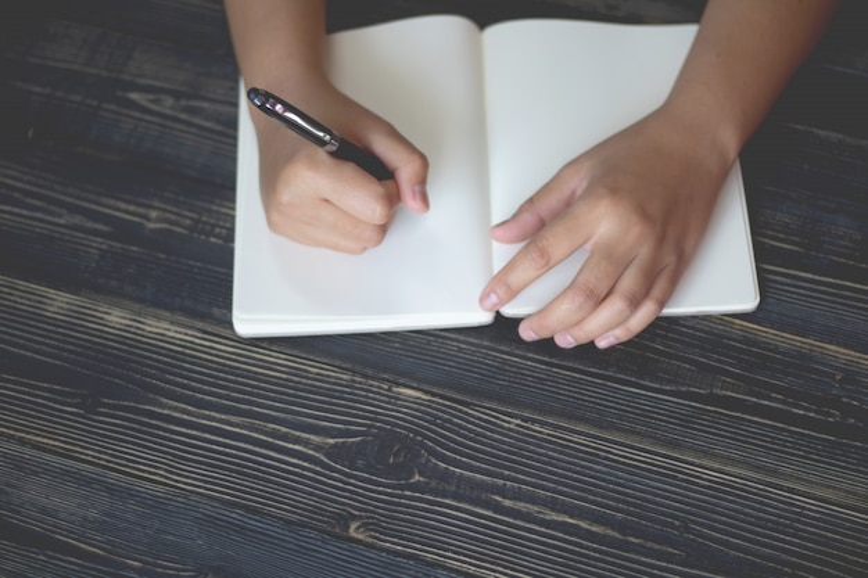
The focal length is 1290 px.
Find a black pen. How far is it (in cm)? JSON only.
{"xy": [318, 133], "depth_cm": 68.4}
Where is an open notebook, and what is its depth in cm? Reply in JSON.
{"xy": [474, 173], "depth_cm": 77.7}
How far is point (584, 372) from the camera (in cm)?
77.4
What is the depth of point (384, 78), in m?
0.81
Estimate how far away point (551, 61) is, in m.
0.81
